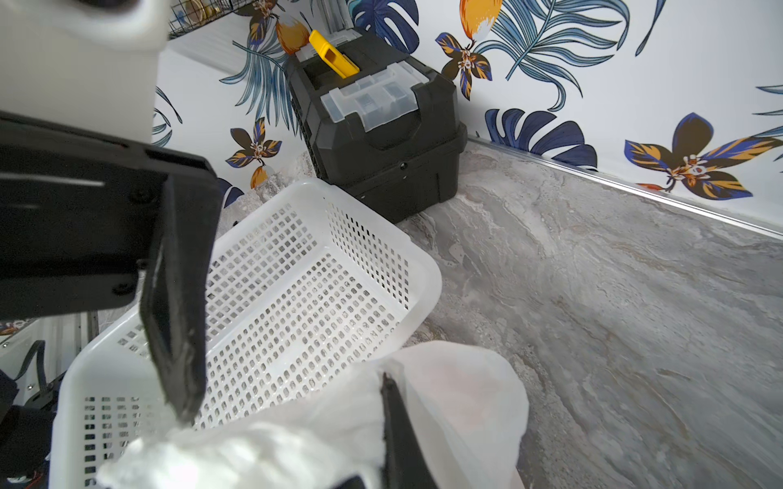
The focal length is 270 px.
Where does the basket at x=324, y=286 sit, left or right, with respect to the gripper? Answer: left
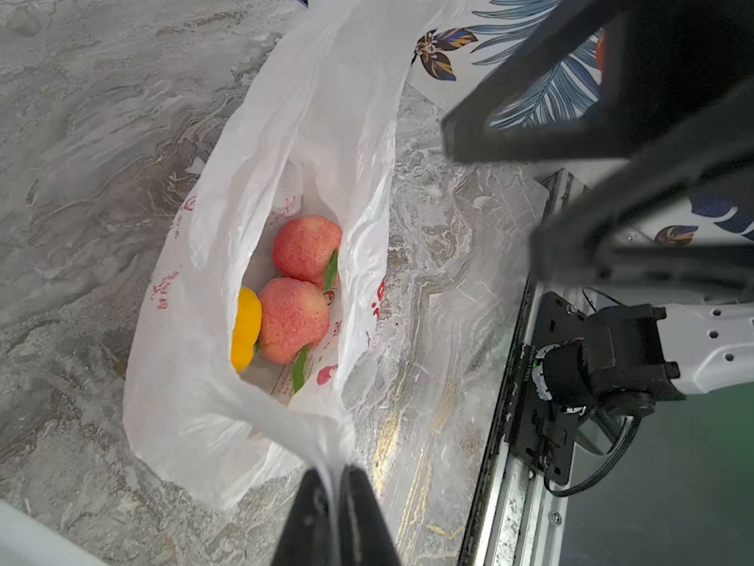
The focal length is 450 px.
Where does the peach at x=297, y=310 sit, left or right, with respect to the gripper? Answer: left
